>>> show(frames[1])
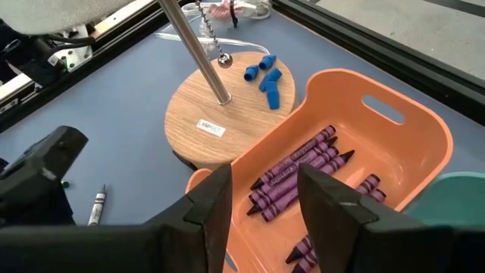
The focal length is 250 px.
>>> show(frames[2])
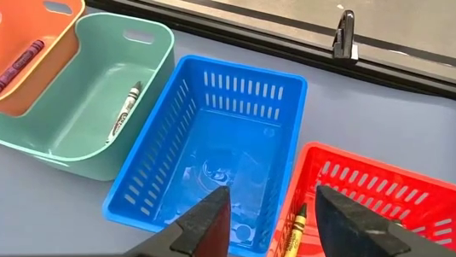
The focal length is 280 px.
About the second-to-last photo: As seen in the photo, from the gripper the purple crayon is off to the right.
